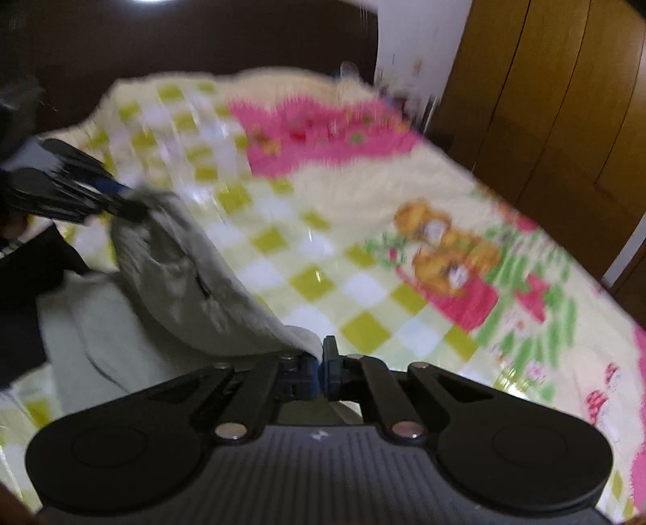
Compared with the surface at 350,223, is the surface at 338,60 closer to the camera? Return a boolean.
False
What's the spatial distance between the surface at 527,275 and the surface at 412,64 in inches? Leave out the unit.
64.3
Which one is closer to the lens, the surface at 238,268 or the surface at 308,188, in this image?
surface at 238,268
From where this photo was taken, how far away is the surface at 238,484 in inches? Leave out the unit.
1.6
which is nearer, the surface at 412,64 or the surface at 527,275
surface at 527,275
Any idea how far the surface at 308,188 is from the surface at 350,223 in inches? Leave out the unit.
5.4
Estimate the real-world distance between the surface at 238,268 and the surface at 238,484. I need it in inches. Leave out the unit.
17.1
